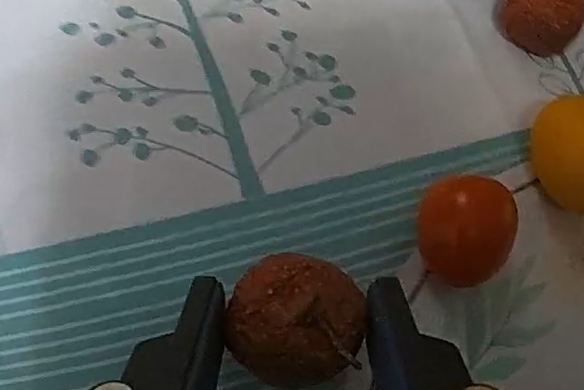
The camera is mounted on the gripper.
Query: If a scanner bar swept this photo starting at its right side, which would it pass over sooner, the brownish-red round fruit at pixel [297, 318] or the red tomato at pixel [466, 213]?
Result: the red tomato
Query: In a y-up frame laid over the photo, is the y component of the offset vector from the red tomato at pixel [466, 213] toward the brownish-red round fruit at pixel [297, 318] positive or negative?
Result: negative
Query: Of the two ends of the x-interval covering the red tomato at pixel [466, 213] and the brownish-red round fruit at pixel [297, 318], which, left or right, is set by the red tomato at pixel [466, 213]?
Result: right
Query: If objects in the photo were listed from top to bottom, which of the red tomato at pixel [466, 213] or the brownish-red round fruit at pixel [297, 318] would come earlier?
Result: the red tomato
